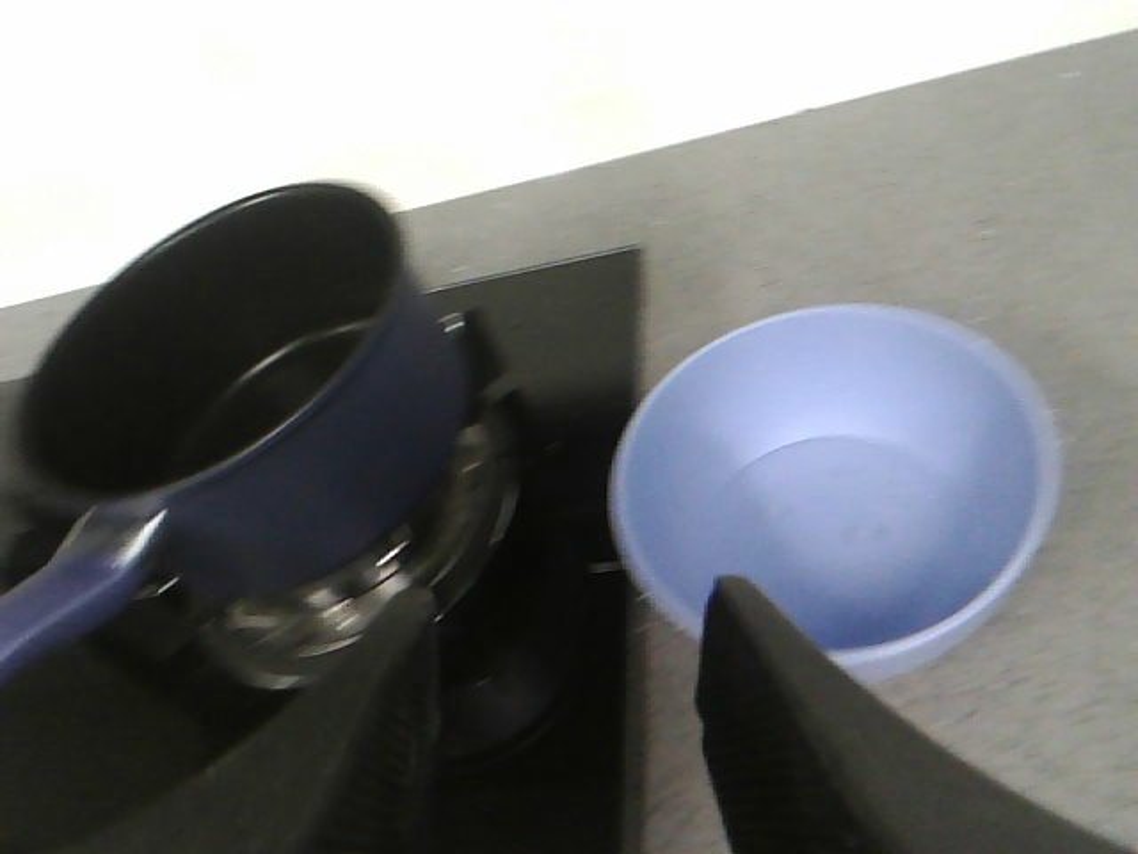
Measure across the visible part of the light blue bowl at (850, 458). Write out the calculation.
True size ≈ 14.6 cm
Opposite edges: (629, 425), (1043, 536)
Apparent size = sqrt((1043 - 629)^2 + (536 - 425)^2) = 429 px
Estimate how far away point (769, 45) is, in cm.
54.0
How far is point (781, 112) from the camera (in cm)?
57.4
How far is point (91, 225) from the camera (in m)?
0.643
